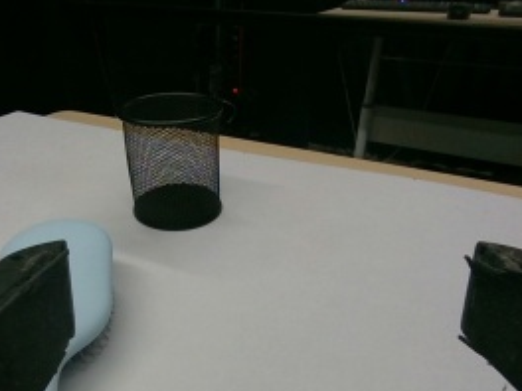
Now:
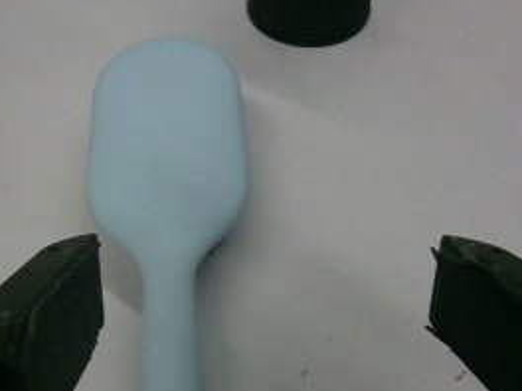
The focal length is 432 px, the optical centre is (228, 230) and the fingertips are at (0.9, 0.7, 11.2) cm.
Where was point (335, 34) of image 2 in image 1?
[196, 220]
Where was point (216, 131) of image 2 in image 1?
[87, 269]
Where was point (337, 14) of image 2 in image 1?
[193, 207]
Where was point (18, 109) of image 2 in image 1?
out of view
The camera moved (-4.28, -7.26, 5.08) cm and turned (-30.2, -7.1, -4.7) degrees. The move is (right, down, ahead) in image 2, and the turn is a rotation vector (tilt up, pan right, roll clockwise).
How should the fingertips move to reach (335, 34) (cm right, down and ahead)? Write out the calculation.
Match in image 1: (196, 220)
Lens distortion: small
Corrected for the turn = (196, 220) rotated by (30.2, 7.1, 4.7) degrees = (262, -36)
Shift in x = 262 − 335 = -73 px
Pixels from centre = 262 − 228 = 34 px
Depth = (focal length × move right − pixels from centre × move ahead) / shift = (432 × (-4.28) − 34 × 5.08) / (-73) = (-1848.96 − 172.72) / (-73) = -2021.68 / (-73) = 27.7 cm
Right of the camera = (x − centre x) × depth / focal length = (335 − 228) × 27.7 / 432 = 6.9 cm
Down from the camera = (y − centre y) × depth / focal length = (34 − 230) × 27.7 / 432 = -12.6 cm
Offset = (right, down, depth) − fingertips = (6.9, -12.6, 27.7) − (0.9, 0.7, 11.2) = (6.0, -13.3, 16.5) cm
Between the fingers? no
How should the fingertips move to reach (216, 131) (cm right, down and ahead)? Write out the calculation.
Match in image 1: (87, 269)
Lens distortion: small
Corrected for the turn = (87, 269) rotated by (30.2, 7.1, 4.7) degrees = (141, 20)
Shift in y = 20 − 131 = -111 px
Pixels from centre = 20 − 230 = -210 px
Depth = (focal length × move down − pixels from centre × move ahead) / shift = (432 × (-7.26) − (-210) × 5.08) / (-111) = (-3136.32 − (-1066.8)) / (-111) = -2069.52 / (-111) = 18.6 cm
Right of the camera = (x − centre x) × depth / focal length = (216 − 228) × 18.6 / 432 = -0.5 cm
Down from the camera = (y − centre y) × depth / focal length = (131 − 230) × 18.6 / 432 = -4.3 cm
Offset = (right, down, depth) − fingertips = (-0.5, -4.3, 18.6) − (0.9, 0.7, 11.2) = (-1.4, -5.0, 7.4) cm
Between the fingers? no
